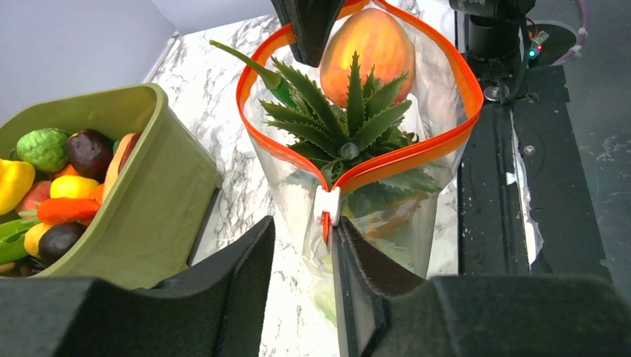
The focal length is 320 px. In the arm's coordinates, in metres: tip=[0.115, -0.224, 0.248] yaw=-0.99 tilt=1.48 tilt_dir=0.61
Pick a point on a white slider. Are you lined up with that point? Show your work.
White slider: pixel (327, 204)
Spot straight below the gripper: (388, 321)
Offset right in the picture ≈ 0.017 m (as if seen from straight overhead; perspective puts the point's pixel left of the landing spot)
Offset up in the picture ≈ -0.003 m
Picture right, in the arm's axes = (cos(yaw), sin(yaw)) = (cos(-0.99), sin(-0.99)) = (0.549, -0.836)
Picture up, in the arm's axes = (-sin(yaw), cos(yaw)) = (0.836, 0.549)
Move = offset right * picture right + offset up * picture up = 0.017 * (0.549, -0.836) + (-0.003) * (0.836, 0.549) = (0.007, -0.016) m
Target = tip + move = (0.115, -0.224) + (0.007, -0.016) = (0.122, -0.240) m
Distance to move = sqrt(0.007^2 + (-0.016)^2) = 0.017 m
Lined up (within 0.02 m)? 0.017 < 0.02, so yes
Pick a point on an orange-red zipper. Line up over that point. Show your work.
Orange-red zipper: pixel (417, 153)
Spot straight below the gripper: (388, 321)
Offset right in the picture ≈ 0.056 m
Offset up in the picture ≈ 0.020 m
Picture right, in the arm's axes = (cos(yaw), sin(yaw)) = (cos(-0.99), sin(-0.99)) = (0.549, -0.836)
Picture up, in the arm's axes = (-sin(yaw), cos(yaw)) = (0.836, 0.549)
Move = offset right * picture right + offset up * picture up = 0.056 * (0.549, -0.836) + 0.020 * (0.836, 0.549) = (0.047, -0.036) m
Target = tip + move = (0.115, -0.224) + (0.047, -0.036) = (0.162, -0.260) m
Distance to move = sqrt(0.047^2 + (-0.036)^2) = 0.059 m
Lined up to begin with (within 0.02 m)? 0.059 >= 0.02, so no
